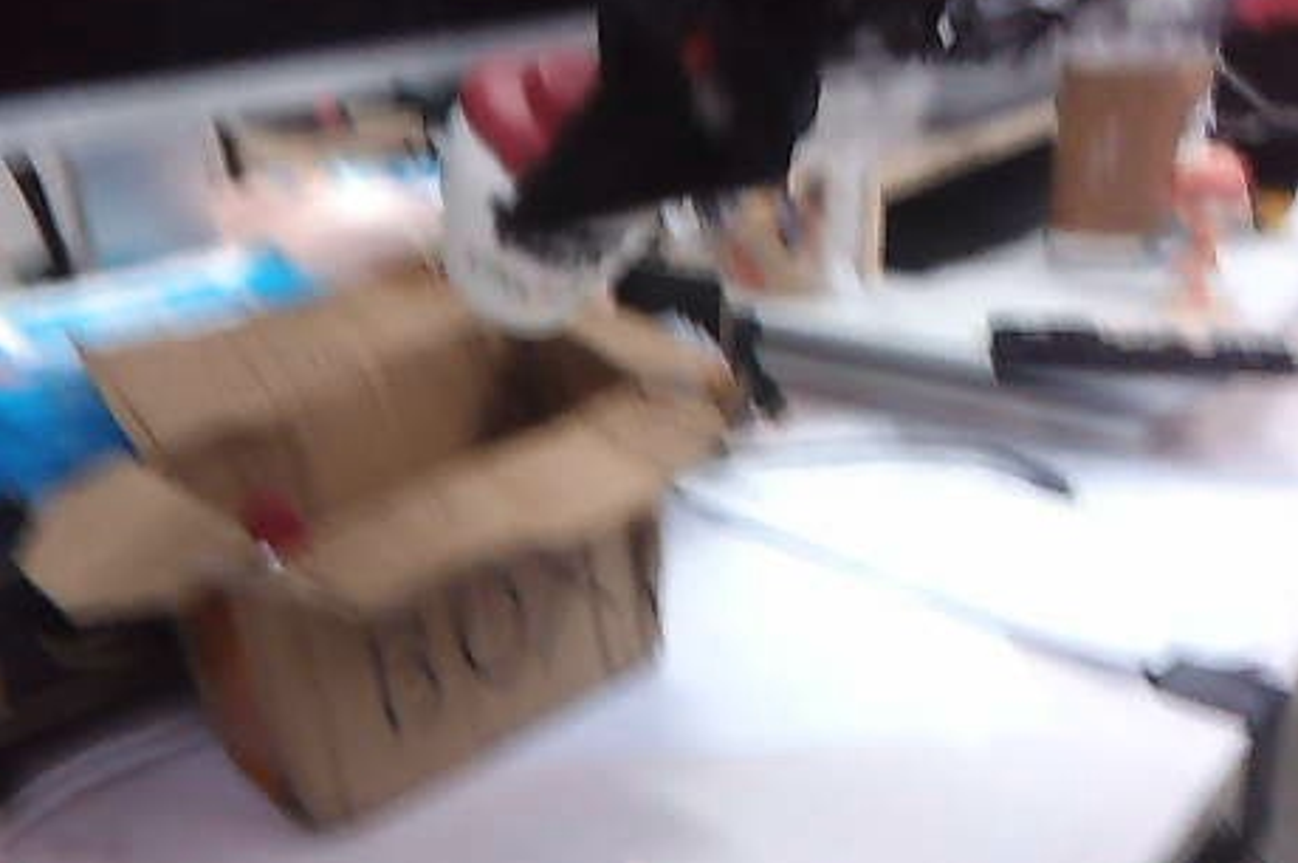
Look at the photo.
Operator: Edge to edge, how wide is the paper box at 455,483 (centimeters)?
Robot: 23.7 centimeters
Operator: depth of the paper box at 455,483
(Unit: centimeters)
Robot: 45.9 centimeters
